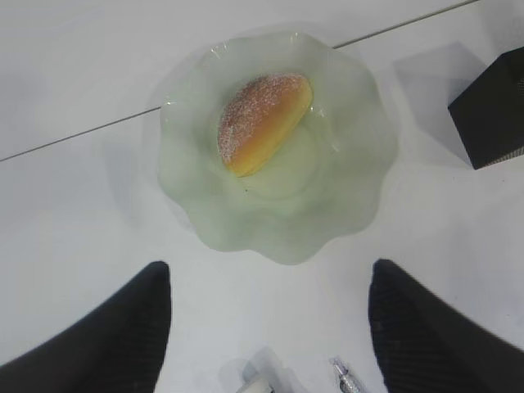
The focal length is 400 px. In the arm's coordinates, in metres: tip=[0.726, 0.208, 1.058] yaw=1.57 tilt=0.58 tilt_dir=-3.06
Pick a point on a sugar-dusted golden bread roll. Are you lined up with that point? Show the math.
Sugar-dusted golden bread roll: at (266, 110)
Going straight down, the gripper lands at: (279, 274)
Offset right in the image ≈ -0.012 m
Offset up in the image ≈ 0.144 m
Image right, in the arm's axes = (cos(yaw), sin(yaw)) = (cos(1.57), sin(1.57)) = (0.001, 1.000)
Image up, in the arm's axes = (-sin(yaw), cos(yaw)) = (-1.000, 0.001)
Move = offset right × image right + offset up × image up = -0.012 × (0.001, 1.000) + 0.144 × (-1.000, 0.001) = (-0.144, -0.012) m
Target = tip + move = (0.726, 0.208) + (-0.144, -0.012) = (0.582, 0.196) m
Length of the move = √((-0.144)² + (-0.012)²) = 0.144 m
Lined up (within 0.02 m)? 0.144 ≥ 0.02, so no
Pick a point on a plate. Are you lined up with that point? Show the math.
Plate: at (315, 194)
Going straight down, the gripper lands at: (279, 274)
Offset right in the image ≈ 0.036 m
Offset up in the image ≈ 0.079 m
Image right, in the arm's axes = (cos(yaw), sin(yaw)) = (cos(1.57), sin(1.57)) = (0.001, 1.000)
Image up, in the arm's axes = (-sin(yaw), cos(yaw)) = (-1.000, 0.001)
Move = offset right × image right + offset up × image up = 0.036 × (0.001, 1.000) + 0.079 × (-1.000, 0.001) = (-0.079, 0.036) m
Target = tip + move = (0.726, 0.208) + (-0.079, 0.036) = (0.647, 0.244) m
Length of the move = √((-0.079)² + 0.036²) = 0.087 m
Lined up (within 0.02 m)? 0.087 ≥ 0.02, so no
